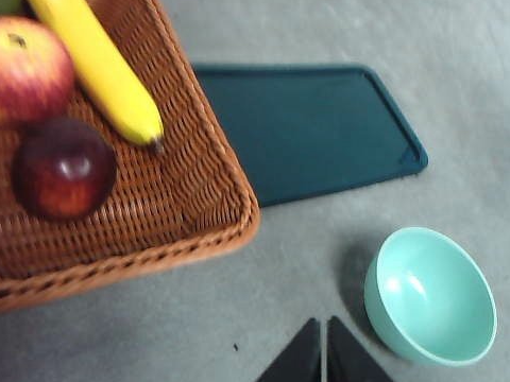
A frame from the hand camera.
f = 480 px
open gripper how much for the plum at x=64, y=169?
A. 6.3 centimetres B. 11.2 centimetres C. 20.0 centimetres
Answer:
A.
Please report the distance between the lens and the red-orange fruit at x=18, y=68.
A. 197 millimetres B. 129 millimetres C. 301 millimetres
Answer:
C.
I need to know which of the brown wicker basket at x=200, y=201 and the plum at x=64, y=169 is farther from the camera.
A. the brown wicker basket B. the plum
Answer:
A.
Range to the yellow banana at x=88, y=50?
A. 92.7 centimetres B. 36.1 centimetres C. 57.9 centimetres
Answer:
B.
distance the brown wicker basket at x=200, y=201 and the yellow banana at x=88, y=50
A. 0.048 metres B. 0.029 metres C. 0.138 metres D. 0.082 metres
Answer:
C.
